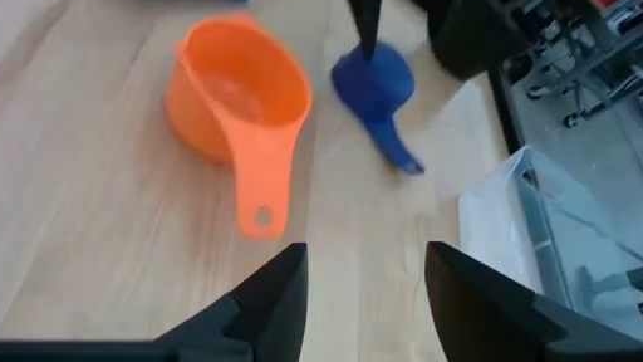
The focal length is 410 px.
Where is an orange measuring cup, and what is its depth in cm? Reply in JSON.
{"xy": [239, 97], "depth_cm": 28.5}
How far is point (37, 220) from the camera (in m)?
0.185
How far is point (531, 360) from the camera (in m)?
0.060
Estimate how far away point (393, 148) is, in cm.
37.0
